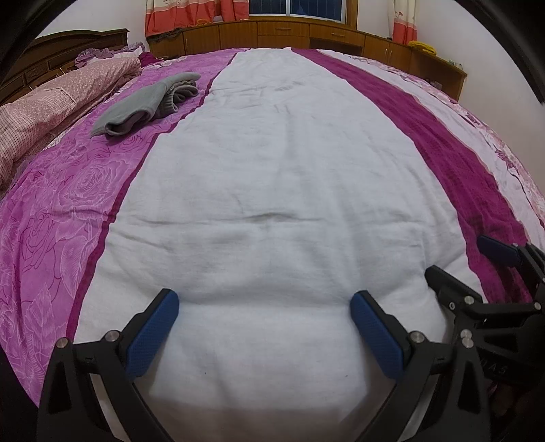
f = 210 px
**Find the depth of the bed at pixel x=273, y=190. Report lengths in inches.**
5.7 in.

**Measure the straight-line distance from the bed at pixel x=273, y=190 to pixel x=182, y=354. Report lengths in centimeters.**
Around 11.7 cm.

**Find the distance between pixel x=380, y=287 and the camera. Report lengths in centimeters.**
It's 10.4 cm away.

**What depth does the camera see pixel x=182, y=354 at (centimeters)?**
About 7.9 cm from the camera.

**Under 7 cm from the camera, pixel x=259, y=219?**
No.

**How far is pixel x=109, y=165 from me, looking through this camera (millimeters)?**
Close to 183 mm.

